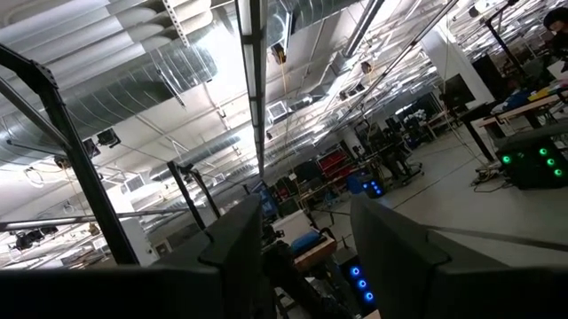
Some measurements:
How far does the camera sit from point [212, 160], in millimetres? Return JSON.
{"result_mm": 5379}

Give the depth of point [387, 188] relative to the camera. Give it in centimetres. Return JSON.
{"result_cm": 595.1}

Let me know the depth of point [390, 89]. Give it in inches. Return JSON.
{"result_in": 219.1}

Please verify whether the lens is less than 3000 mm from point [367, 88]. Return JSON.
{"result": false}

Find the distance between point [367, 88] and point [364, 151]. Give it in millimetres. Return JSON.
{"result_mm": 1245}

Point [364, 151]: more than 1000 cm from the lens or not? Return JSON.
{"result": false}

